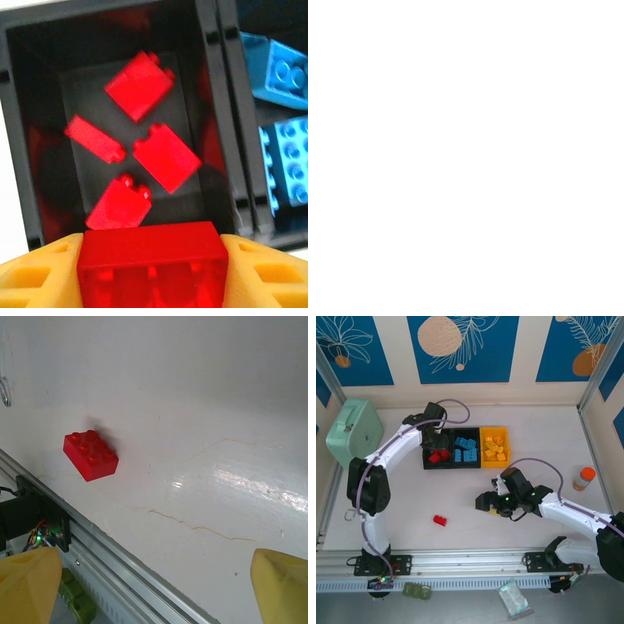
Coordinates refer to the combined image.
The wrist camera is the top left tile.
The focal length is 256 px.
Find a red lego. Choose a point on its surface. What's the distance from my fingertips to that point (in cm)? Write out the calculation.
Where the fingertips would meet: at (154, 250), depth ≈ 9.4 cm
Red lego: at (153, 259), depth ≈ 7.3 cm
Ahead = object depth − fingertip depth = 7.3 − 9.4 = -2.1 cm
Right of the fingertips ≈ -0.1 cm
Down from the fingertips ≈ -0.5 cm
Distance = √(ahead² + right² + down²) = √((-2.1)² + (-0.1)² + (-0.5)²) = 2.2 cm
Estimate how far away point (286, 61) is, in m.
0.174
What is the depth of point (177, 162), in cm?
17.7
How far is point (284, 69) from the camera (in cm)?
17.1
